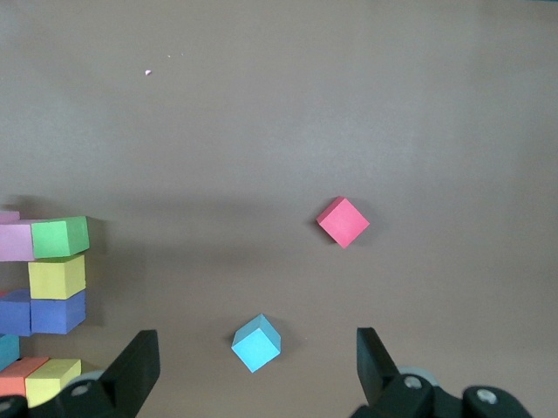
To face the light blue block at (256, 344) head-on, the arm should shift in its camera frame down.
To bring the tool in line with the light blue block at (256, 344), nudge it left.
The estimated depth of the light blue block at (256, 344) from the camera is fifty-seven centimetres.
